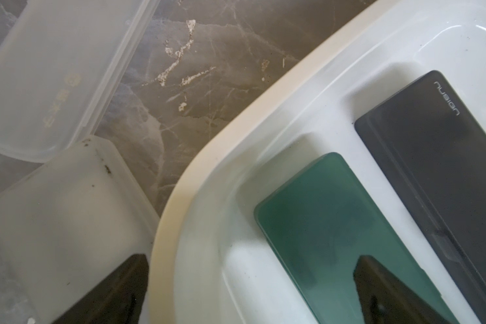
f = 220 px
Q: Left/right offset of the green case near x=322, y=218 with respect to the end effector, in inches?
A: 1.9 right
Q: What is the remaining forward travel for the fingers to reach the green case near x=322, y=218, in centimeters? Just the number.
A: 4.3
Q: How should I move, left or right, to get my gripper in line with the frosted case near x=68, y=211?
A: left
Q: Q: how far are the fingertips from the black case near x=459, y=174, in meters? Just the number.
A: 0.161
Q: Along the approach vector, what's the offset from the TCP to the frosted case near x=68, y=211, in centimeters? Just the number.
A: 3.4
